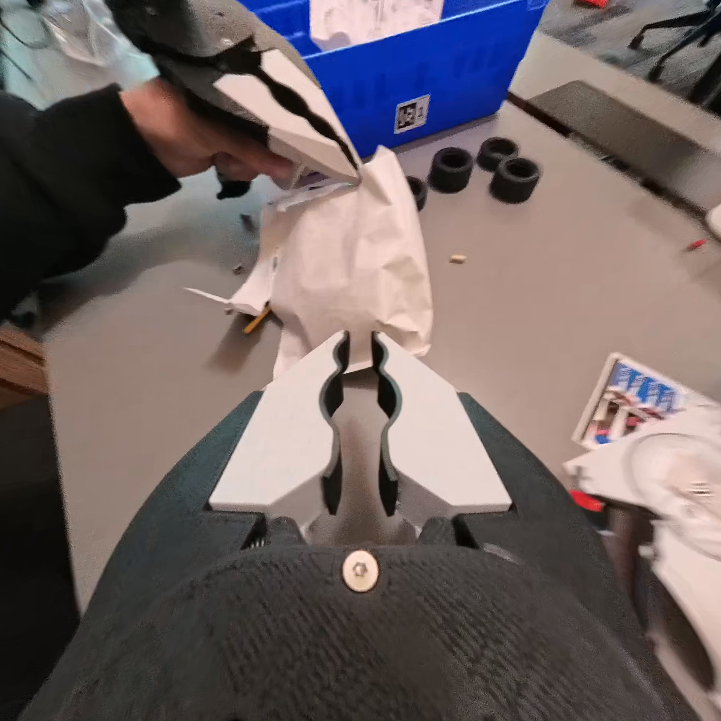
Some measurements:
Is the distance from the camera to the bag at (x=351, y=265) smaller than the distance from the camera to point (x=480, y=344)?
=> Yes
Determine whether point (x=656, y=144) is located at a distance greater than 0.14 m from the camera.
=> Yes
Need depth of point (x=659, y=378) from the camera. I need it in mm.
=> 229 mm
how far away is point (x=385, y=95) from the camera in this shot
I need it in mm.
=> 305 mm
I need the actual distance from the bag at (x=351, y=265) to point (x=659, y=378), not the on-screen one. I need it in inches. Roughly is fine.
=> 10 in
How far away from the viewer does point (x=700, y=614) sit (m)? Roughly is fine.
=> 0.15 m
